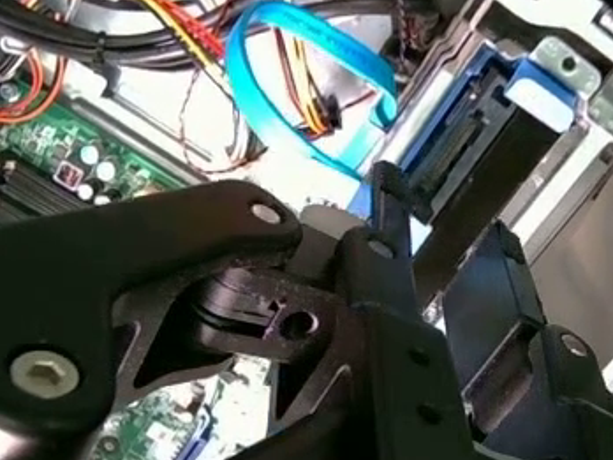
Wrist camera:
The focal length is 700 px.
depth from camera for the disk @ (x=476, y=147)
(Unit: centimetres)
17.2cm.
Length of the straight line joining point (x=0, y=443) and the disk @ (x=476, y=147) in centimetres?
Close to 13.3cm.
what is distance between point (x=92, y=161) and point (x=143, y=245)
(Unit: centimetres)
The distance is about 24.5cm.
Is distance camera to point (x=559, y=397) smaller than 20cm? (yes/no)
Yes
